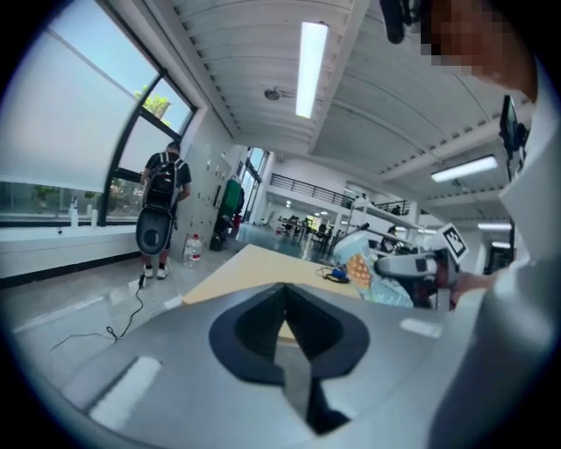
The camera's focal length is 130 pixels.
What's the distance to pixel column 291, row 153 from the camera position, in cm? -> Approximately 272.8 cm.
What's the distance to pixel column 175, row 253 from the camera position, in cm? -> Approximately 163.8 cm.
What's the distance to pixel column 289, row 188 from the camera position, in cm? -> Approximately 499.1 cm.
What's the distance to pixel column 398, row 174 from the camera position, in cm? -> Approximately 211.1 cm.
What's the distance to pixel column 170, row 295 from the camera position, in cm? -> Approximately 103.8 cm.
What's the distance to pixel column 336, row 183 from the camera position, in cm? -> Approximately 486.7 cm.
